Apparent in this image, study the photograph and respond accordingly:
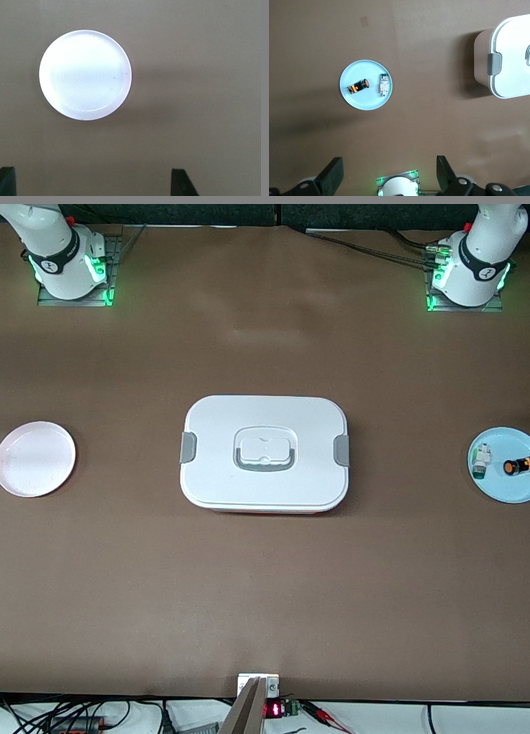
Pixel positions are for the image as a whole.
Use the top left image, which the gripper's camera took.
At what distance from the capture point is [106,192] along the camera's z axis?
0.620 m

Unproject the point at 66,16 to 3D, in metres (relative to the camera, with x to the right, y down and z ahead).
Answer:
(-0.127, -0.160, 0.509)

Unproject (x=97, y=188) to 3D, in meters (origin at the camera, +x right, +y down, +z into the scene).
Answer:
(-0.077, 0.205, 0.616)

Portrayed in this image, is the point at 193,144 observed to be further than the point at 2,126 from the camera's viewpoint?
Yes

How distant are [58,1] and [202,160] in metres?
0.462

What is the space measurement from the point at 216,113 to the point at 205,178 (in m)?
0.156

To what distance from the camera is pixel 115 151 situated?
1.950ft

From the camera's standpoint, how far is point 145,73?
554 millimetres

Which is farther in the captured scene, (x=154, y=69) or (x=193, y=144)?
(x=193, y=144)

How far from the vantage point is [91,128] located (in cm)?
57.6

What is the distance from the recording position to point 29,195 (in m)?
0.608

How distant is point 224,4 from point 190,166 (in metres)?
0.354

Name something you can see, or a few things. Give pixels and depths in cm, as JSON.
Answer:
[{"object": "pink plate", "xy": [85, 75], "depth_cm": 54.1}]

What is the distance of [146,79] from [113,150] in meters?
0.173

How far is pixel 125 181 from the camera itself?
0.616 meters

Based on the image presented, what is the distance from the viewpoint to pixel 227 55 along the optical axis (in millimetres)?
558

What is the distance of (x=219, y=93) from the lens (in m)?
0.579
